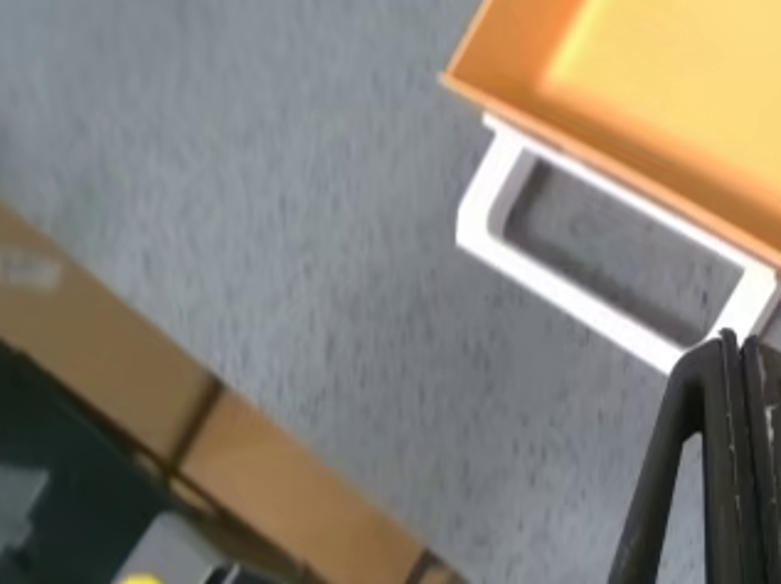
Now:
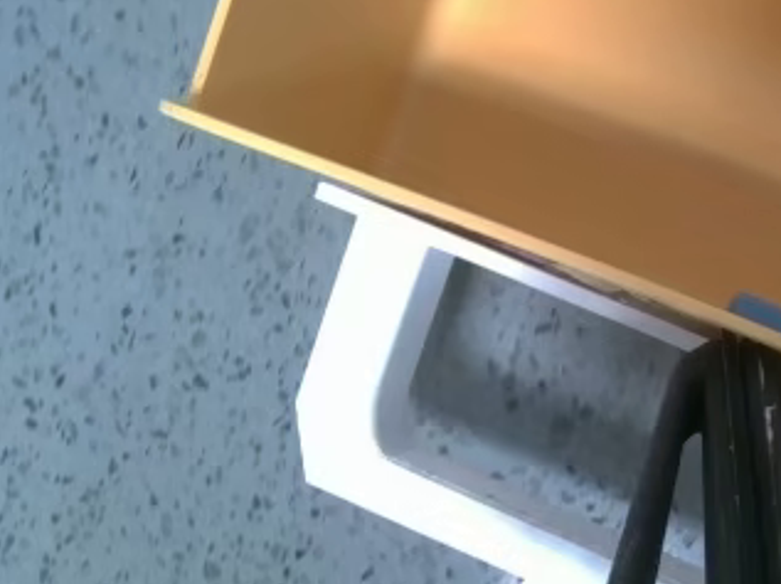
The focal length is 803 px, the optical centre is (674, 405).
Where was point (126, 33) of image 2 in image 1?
out of view
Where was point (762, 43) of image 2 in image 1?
out of view
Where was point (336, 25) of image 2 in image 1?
out of view
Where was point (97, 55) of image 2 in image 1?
out of view
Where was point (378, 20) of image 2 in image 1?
out of view
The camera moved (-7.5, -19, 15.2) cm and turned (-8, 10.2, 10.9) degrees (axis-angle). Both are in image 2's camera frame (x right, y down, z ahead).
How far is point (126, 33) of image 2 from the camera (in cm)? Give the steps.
Same point in image 1: out of view, so can't triangulate
Depth: about 19.1 cm
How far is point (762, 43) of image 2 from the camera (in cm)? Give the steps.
Same point in image 1: out of view, so can't triangulate
Depth: about 15.6 cm
